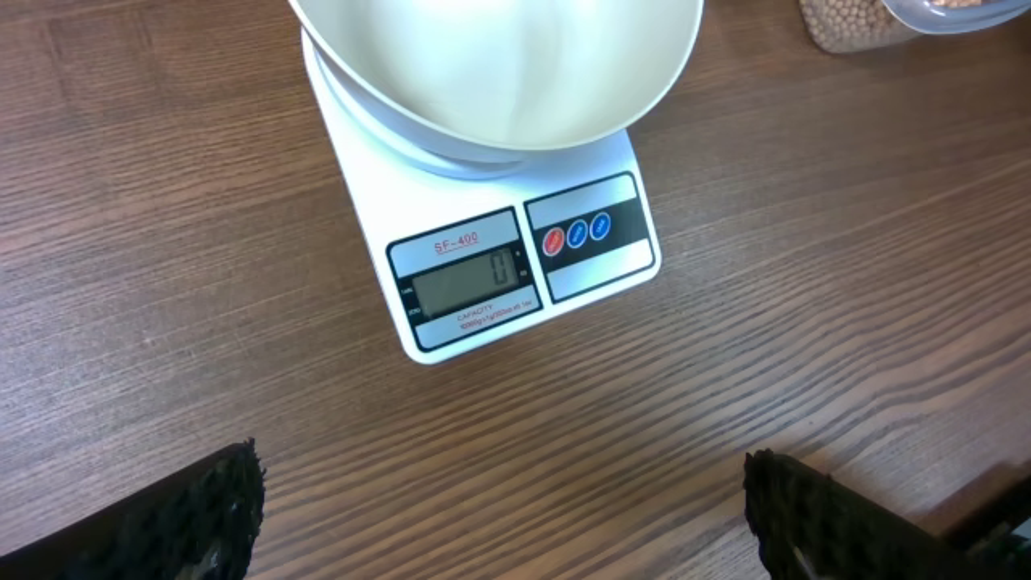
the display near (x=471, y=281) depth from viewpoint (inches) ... 10.2
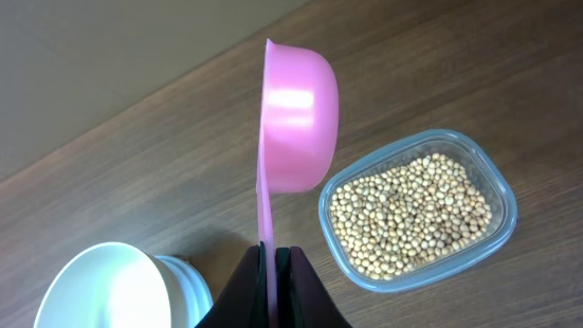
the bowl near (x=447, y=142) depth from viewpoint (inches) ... 12.7
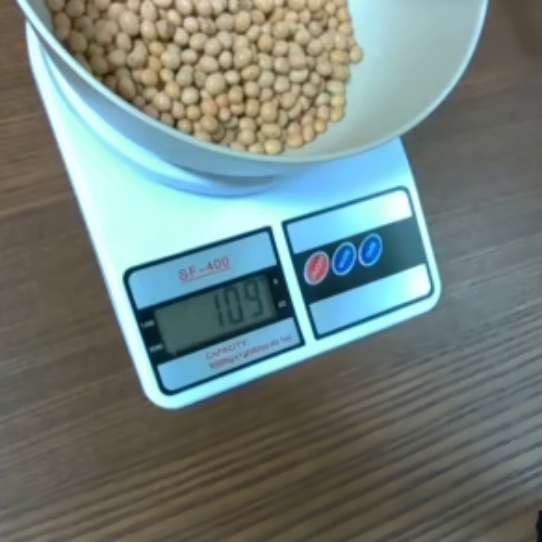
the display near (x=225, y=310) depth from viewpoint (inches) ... 10.3
